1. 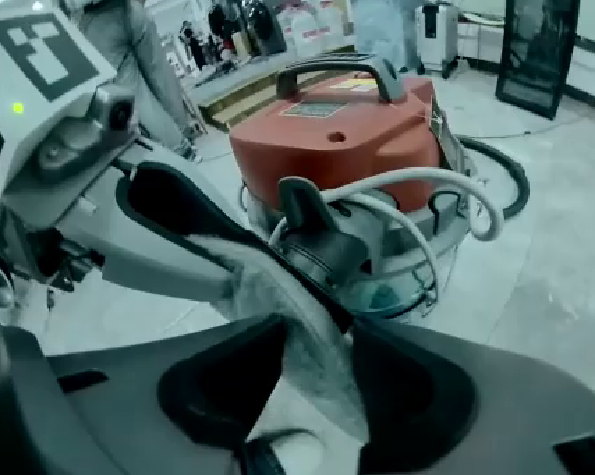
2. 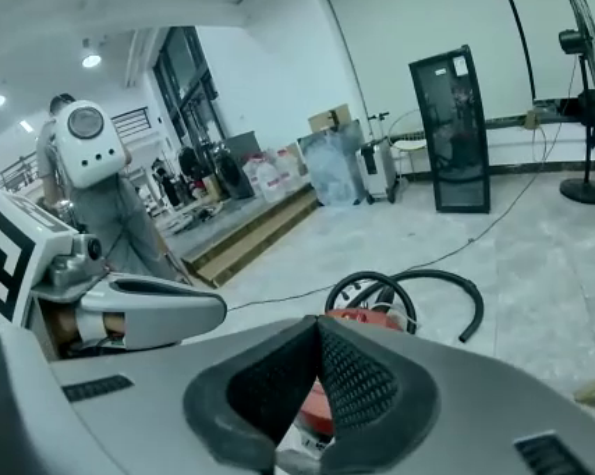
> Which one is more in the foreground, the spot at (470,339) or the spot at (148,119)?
spot at (470,339)
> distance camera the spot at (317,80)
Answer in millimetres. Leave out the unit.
2132
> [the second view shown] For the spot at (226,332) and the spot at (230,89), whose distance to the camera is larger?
spot at (230,89)
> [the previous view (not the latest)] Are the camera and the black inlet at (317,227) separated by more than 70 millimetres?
yes
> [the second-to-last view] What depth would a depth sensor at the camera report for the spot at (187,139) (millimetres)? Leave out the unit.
1385
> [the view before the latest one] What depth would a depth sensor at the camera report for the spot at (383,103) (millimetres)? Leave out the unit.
148
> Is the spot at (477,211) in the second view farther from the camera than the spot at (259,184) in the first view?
yes
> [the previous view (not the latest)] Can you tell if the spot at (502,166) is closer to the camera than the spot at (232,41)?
yes
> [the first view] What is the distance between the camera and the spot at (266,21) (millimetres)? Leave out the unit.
1836
